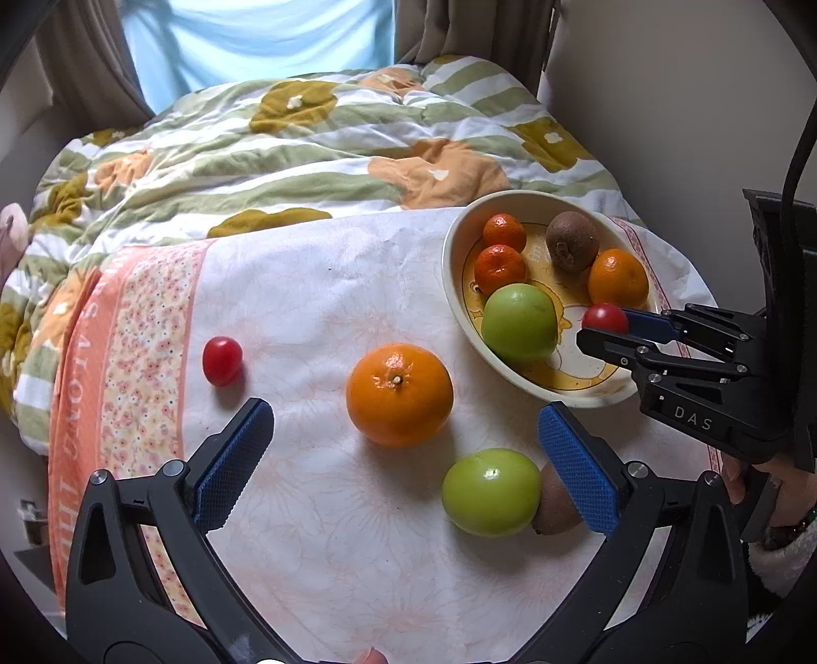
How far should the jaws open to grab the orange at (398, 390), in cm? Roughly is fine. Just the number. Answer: 6
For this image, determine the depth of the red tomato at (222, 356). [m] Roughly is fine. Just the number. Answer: 0.19
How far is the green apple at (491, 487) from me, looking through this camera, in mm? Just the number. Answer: 135
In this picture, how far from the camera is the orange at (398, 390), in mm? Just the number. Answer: 156
